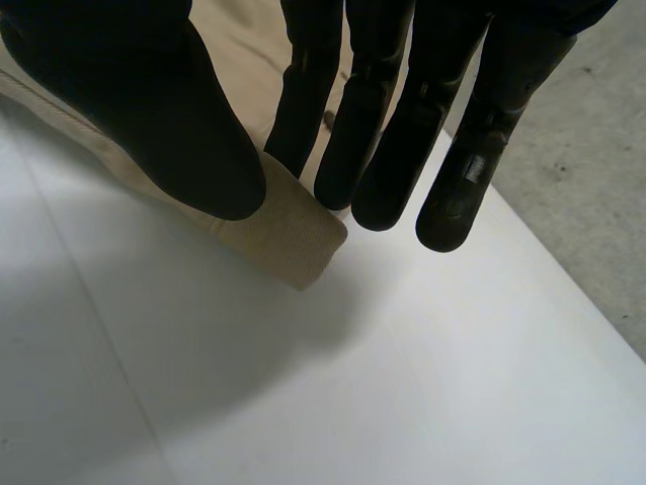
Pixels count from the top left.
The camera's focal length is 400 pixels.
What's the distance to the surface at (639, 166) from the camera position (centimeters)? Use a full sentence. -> The z-distance from the camera to the surface at (639, 166) is 46.2 cm.
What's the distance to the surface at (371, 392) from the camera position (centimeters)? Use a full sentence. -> The z-distance from the camera to the surface at (371, 392) is 17.5 cm.
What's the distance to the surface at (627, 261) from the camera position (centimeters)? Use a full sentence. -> The z-distance from the camera to the surface at (627, 261) is 48.0 cm.
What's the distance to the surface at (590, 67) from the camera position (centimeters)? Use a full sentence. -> The z-distance from the camera to the surface at (590, 67) is 47.5 cm.
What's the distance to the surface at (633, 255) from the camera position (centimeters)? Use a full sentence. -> The z-distance from the camera to the surface at (633, 255) is 47.6 cm.
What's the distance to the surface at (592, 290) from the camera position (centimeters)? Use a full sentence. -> The z-distance from the camera to the surface at (592, 290) is 50.5 cm.
